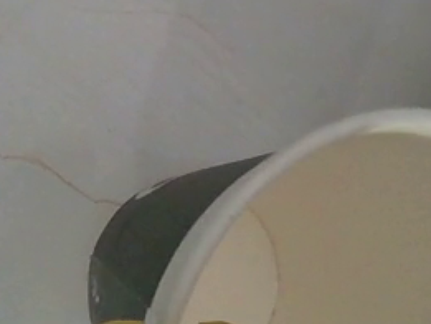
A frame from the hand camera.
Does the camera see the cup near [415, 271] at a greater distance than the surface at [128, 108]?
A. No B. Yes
A
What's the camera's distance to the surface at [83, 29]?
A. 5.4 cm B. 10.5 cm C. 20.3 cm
C
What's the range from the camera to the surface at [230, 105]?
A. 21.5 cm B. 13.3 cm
A
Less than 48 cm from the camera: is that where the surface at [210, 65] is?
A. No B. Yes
B
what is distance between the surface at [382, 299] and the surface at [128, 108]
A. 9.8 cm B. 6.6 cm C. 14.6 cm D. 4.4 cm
A
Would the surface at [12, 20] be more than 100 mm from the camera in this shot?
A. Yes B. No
A
